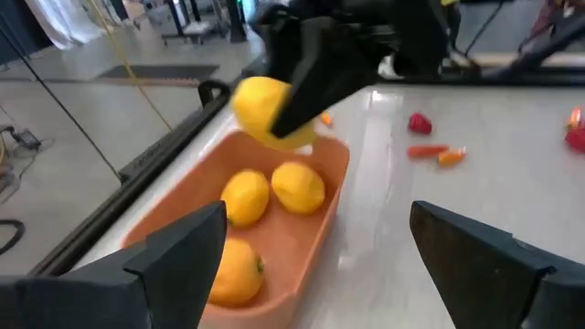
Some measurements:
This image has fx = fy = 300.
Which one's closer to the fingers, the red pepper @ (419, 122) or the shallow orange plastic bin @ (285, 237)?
The shallow orange plastic bin

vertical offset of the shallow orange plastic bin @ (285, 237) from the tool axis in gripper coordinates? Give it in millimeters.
Down by 123 millimetres

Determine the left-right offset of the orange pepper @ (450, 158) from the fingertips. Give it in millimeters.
Right by 187 millimetres

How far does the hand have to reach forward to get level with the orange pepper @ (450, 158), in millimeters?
261 millimetres

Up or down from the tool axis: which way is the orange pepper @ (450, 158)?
Down

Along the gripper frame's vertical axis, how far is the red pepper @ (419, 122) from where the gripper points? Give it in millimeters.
Down by 31 millimetres

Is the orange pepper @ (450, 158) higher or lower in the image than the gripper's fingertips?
Higher

